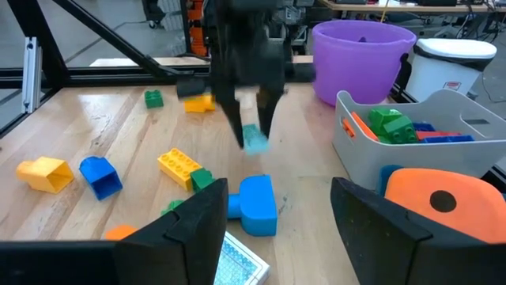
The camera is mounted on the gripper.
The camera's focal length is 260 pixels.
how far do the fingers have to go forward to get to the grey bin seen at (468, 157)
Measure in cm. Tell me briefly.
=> Looks like 18.0 cm.
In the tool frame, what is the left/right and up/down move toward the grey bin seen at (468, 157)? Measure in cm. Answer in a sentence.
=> The alignment correction needed for the grey bin seen at (468, 157) in the gripper frame is 24.3 cm right and 6.6 cm down.
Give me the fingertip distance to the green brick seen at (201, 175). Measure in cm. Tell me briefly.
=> My estimate: 21.4 cm.
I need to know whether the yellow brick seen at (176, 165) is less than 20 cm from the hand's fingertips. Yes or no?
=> no
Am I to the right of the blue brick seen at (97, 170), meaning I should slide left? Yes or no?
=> yes
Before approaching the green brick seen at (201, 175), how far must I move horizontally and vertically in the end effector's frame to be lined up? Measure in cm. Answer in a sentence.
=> The in-plane displacement from the gripper axis to the green brick seen at (201, 175) amounts to 7.5 cm left and 8.9 cm down.
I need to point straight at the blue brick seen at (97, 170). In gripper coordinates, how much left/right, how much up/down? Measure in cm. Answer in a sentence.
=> Aligning the claw with the blue brick seen at (97, 170) in the tool frame takes 20.3 cm left and 8.5 cm down.
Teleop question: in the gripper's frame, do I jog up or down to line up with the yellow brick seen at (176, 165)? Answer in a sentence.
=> For pointing at the yellow brick seen at (176, 165), the required vertical shift in the end effector's frame is down.
